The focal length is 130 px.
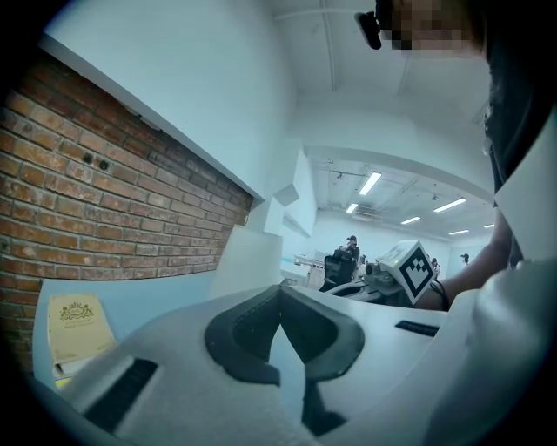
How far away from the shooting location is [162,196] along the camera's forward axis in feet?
1.608

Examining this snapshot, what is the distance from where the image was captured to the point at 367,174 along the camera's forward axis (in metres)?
2.889

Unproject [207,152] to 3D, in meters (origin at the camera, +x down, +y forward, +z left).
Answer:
(-0.325, 0.542, 0.343)

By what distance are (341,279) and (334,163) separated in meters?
2.518

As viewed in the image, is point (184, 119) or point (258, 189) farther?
point (258, 189)

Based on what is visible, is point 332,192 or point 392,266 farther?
point 332,192

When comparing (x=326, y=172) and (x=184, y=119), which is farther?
(x=326, y=172)

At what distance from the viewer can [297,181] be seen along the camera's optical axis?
1.265m

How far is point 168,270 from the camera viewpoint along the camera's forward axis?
0.556 meters

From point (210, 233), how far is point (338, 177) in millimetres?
3419

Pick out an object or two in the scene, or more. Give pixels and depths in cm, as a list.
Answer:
- shade (249, 261): 25.1 cm

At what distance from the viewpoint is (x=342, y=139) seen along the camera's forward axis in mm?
1200

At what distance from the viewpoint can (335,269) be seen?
175.9cm

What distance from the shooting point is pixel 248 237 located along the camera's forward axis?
0.854 feet

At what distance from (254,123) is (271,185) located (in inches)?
21.63

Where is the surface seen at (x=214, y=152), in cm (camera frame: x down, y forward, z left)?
(-34.0, 57.6, 32.4)

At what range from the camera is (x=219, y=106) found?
51.2cm

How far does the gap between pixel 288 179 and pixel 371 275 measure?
3.563 feet
